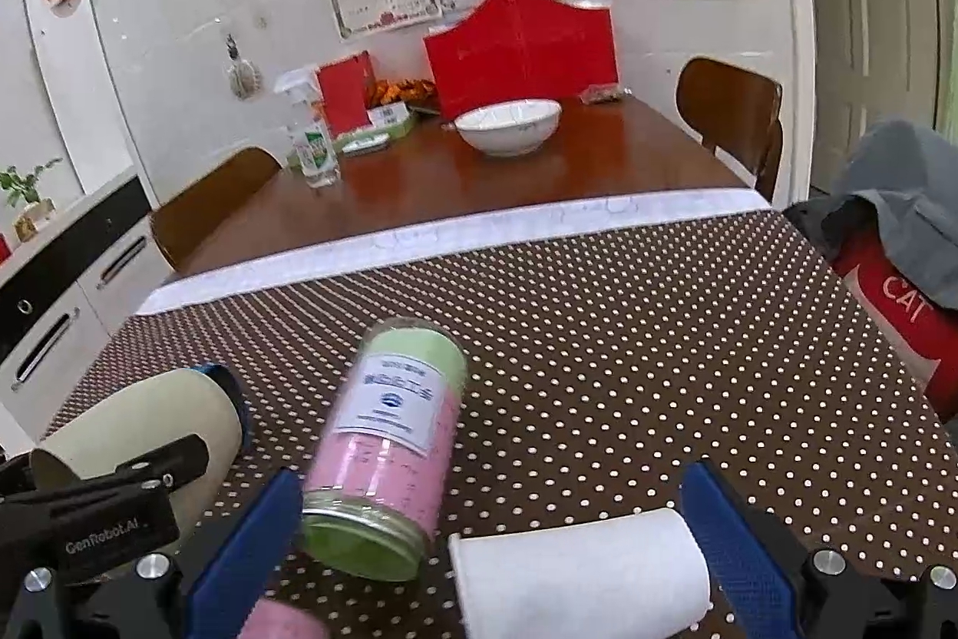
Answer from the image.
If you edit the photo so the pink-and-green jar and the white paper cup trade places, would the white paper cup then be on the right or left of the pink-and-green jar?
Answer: left
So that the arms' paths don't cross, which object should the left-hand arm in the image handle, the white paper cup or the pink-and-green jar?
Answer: the pink-and-green jar
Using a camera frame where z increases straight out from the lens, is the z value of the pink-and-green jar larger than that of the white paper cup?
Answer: yes
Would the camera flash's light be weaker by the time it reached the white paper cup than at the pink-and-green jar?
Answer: no
